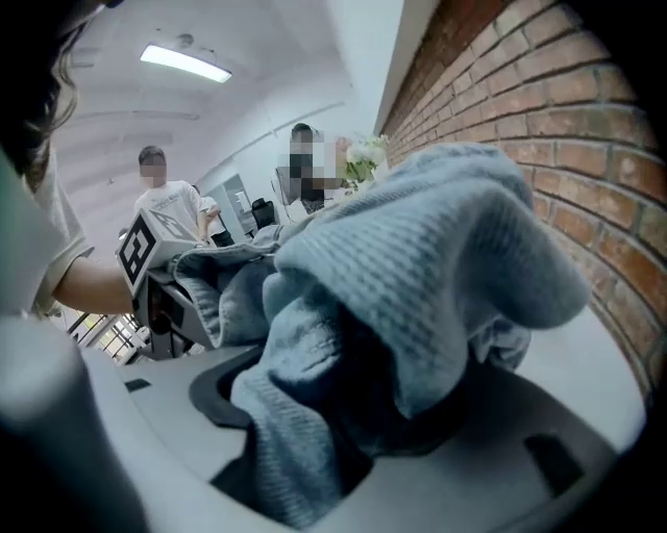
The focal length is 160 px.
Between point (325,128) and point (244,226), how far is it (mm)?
approx 2625mm

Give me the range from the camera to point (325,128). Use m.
About 1.965m from the camera.

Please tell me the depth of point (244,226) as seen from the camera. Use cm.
333.9cm.

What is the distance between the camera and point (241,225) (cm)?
That's 333.3cm.

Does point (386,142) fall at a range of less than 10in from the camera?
no

